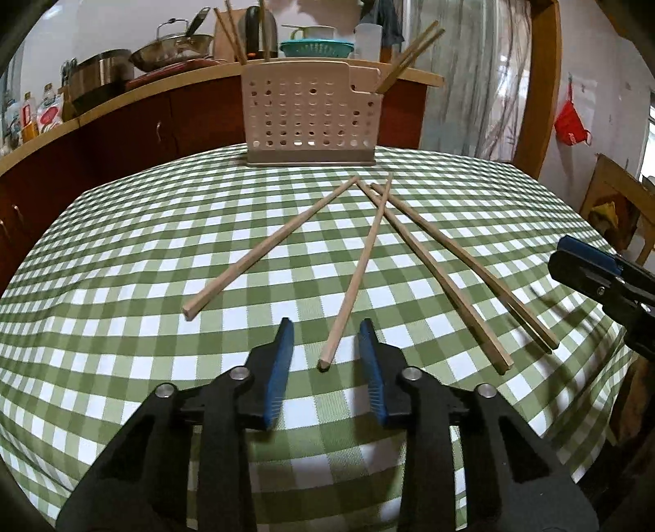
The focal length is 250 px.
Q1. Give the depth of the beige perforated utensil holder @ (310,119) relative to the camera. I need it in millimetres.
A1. 282 mm

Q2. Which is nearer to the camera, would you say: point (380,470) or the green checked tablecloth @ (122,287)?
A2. point (380,470)

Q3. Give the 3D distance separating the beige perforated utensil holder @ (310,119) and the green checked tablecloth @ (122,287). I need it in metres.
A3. 0.277 m

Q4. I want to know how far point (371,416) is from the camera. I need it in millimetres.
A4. 96 mm

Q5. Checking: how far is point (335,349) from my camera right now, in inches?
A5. 4.6 in

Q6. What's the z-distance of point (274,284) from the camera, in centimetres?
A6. 15.4 cm

